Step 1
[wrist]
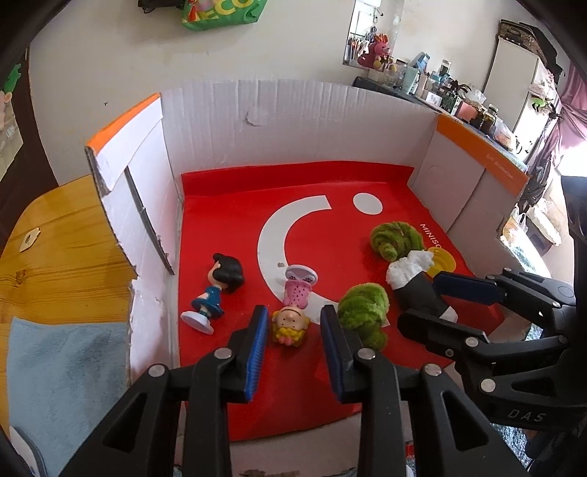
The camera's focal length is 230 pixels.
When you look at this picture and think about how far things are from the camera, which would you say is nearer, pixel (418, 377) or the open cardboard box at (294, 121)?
Pixel (418, 377) sits closer.
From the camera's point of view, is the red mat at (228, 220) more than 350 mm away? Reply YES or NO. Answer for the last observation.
NO
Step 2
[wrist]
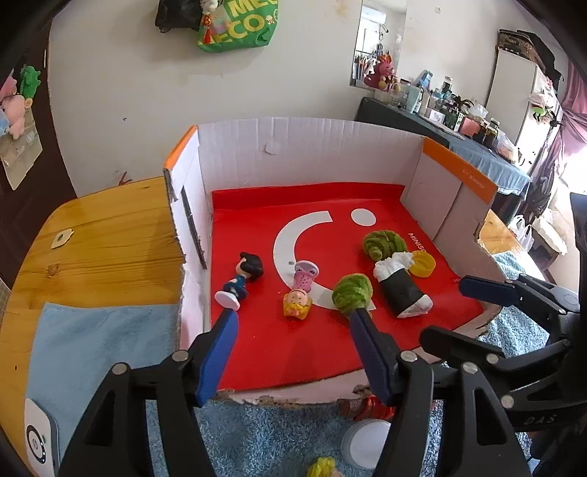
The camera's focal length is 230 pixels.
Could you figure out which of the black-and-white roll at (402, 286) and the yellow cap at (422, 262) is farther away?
I'd go with the yellow cap.
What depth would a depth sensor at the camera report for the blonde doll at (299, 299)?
163 mm or so.
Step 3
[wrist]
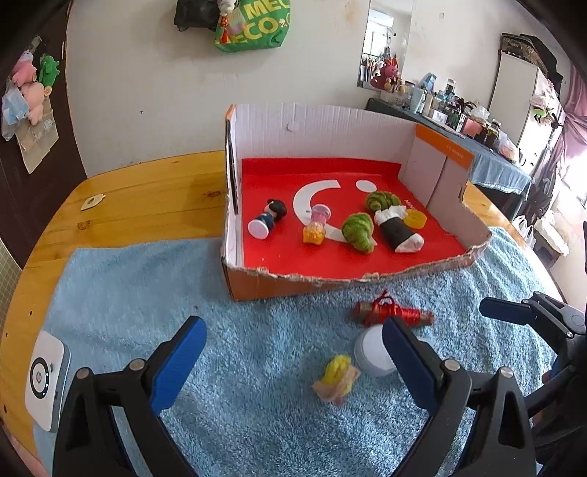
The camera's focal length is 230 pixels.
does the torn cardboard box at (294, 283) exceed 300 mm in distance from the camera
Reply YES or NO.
NO
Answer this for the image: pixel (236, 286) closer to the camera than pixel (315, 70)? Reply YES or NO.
YES
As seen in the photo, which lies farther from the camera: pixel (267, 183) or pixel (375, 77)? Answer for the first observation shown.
Pixel (375, 77) sits farther back.
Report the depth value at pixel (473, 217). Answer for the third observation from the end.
That's 173 mm.
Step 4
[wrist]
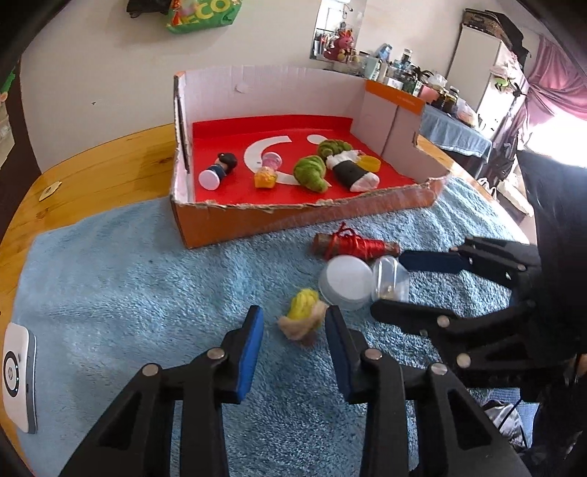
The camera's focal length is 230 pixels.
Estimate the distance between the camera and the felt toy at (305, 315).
Roughly 126 mm.
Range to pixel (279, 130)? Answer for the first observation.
175 mm.
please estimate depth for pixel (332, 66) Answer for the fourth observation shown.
1004 mm from the camera.
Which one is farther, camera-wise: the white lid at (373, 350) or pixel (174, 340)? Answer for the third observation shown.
The white lid at (373, 350) is farther.
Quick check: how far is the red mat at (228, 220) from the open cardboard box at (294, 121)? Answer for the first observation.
Close to 104 mm.
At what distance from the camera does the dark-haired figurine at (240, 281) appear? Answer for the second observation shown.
The depth is 174 mm.
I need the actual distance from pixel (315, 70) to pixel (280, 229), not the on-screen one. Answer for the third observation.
Around 1196 mm.
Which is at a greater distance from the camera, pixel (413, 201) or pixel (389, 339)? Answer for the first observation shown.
Pixel (413, 201) sits farther back.
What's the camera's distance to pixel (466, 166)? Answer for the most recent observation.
Pixel (466, 166) sits about 1258 mm away.
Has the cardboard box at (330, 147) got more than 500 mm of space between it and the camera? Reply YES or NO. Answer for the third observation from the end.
NO
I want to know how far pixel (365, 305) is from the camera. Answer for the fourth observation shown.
Estimated at 150 mm.
